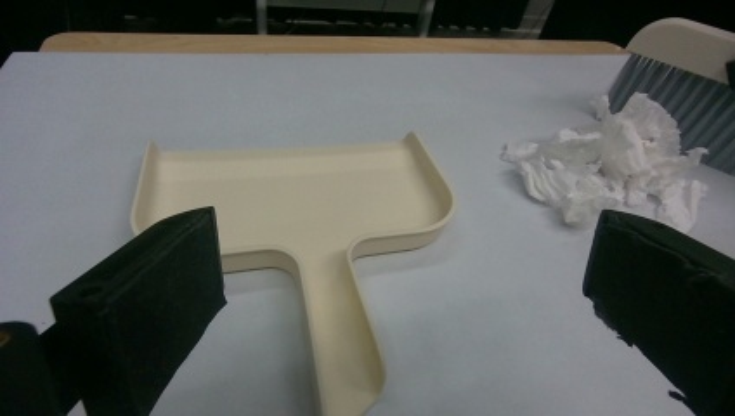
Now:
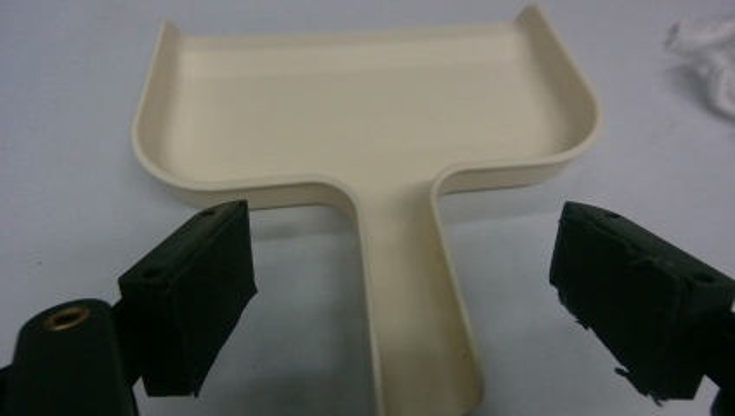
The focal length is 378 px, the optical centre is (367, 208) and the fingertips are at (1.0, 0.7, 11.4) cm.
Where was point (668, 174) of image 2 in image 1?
[505, 238]
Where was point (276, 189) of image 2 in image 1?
[240, 256]
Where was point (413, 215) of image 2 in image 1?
[337, 269]
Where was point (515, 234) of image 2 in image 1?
[408, 281]
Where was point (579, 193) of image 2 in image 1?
[449, 252]
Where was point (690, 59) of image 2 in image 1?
[515, 166]
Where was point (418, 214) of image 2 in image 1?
[341, 267]
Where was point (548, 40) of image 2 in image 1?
[422, 154]
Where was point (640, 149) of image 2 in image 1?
[487, 223]
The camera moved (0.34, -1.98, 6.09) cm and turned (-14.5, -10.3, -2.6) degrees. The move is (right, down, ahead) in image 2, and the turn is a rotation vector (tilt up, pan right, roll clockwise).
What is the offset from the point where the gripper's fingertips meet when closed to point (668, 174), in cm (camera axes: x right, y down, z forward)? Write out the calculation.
In image 1: (505, 238)
Lens distortion: small
Without the rotation = (505, 238) rotated by (14.5, 10.3, 2.6) degrees = (591, 148)
Shift in x = 591 - 668 = -77 px
Pixels from centre = 591 - 367 = 224 px
Depth = (focal length × move right - pixels from centre × move ahead) / shift = (378 × 0.34 - 224 × 6.09) / (-77) = (128.52 - 1364.16) / (-77) = -1235.64 / (-77) = 16.0 cm
Right of the camera ≈ 12.9 cm
Down from the camera ≈ -1.5 cm
Offset = (right, down, depth) - fingertips = (12.9, -1.5, 16.0) - (1.0, 0.7, 11.4) = (11.9, -2.2, 4.6) cm
Is that point where the fingertips would close? no
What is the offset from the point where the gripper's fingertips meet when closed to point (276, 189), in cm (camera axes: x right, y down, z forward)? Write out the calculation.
In image 1: (240, 256)
Lens distortion: small
Without the rotation = (240, 256) rotated by (14.5, 10.3, 2.6) degrees = (312, 156)
Shift in x = 312 - 276 = 36 px
Pixels from centre = 312 - 367 = -55 px
Depth = (focal length × move right - pixels from centre × move ahead) / shift = (378 × 0.34 - (-55) × 6.09) / 36 = (128.52 - (-334.95)) / 36 = 463.47 / 36 = 12.9 cm
Right of the camera = (x - centre x) × depth / focal length = (276 - 367) × 12.9 / 378 = -3.1 cm
Down from the camera = (y - centre y) × depth / focal length = (189 - 208) × 12.9 / 378 = -0.6 cm
Offset = (right, down, depth) - fingertips = (-3.1, -0.6, 12.9) - (1.0, 0.7, 11.4) = (-4.1, -1.3, 1.5) cm
Is that point where the fingertips would close? no
